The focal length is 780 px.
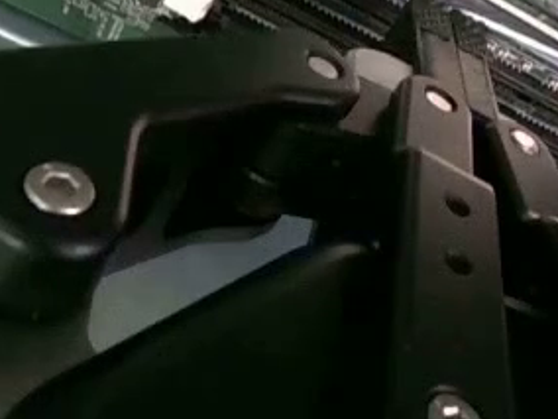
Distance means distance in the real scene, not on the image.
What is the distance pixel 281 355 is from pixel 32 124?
0.111 ft

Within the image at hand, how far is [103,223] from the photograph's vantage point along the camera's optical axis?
0.076 metres

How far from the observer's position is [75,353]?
76 millimetres

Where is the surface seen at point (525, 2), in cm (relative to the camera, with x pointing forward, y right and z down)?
(15.8, 5.2, -4.4)

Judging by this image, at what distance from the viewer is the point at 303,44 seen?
0.374ft

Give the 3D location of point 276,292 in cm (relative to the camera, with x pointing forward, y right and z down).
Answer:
(8.1, 0.0, 0.8)

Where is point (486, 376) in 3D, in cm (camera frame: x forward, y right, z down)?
(7.0, 1.8, 1.5)

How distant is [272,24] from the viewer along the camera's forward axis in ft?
0.560

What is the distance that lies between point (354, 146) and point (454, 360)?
4.6cm

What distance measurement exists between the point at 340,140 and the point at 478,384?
0.047m

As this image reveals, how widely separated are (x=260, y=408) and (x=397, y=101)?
2.25 inches

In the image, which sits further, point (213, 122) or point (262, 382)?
point (213, 122)

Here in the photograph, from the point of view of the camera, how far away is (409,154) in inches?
3.83

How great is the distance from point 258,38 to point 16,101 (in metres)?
0.039

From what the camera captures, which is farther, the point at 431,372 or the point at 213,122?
the point at 213,122

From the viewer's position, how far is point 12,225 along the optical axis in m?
0.071

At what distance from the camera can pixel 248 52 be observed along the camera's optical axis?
10.7 centimetres

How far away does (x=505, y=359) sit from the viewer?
73 millimetres

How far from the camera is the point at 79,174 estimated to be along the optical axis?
7.8cm
